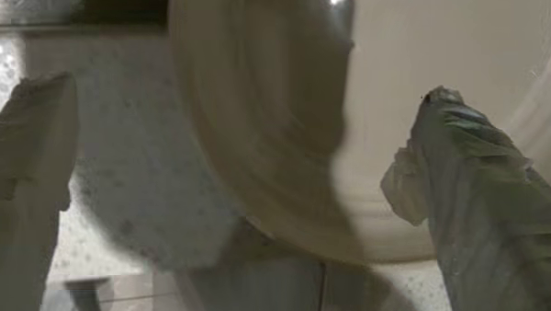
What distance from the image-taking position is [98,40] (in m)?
0.199

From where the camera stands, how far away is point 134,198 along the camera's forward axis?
225 millimetres

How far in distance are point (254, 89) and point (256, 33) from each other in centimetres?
2.0

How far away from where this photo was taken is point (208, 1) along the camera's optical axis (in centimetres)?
19.0

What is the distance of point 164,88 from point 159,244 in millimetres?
64

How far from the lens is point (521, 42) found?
24.9 centimetres

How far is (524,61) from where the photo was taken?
9.89 inches

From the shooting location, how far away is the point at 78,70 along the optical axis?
0.200m

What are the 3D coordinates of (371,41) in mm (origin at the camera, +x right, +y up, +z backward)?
(35, 43, -228)

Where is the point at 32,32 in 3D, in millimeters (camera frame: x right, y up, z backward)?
(-83, 42, -192)

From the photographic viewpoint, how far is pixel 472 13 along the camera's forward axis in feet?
0.784

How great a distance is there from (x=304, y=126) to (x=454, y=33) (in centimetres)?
7.0

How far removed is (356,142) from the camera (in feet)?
0.773

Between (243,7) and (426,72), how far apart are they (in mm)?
81

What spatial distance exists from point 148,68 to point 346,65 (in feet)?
0.242

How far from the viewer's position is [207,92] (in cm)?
20.0

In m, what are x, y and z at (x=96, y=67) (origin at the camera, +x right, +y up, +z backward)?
(-0.063, 0.031, -0.202)
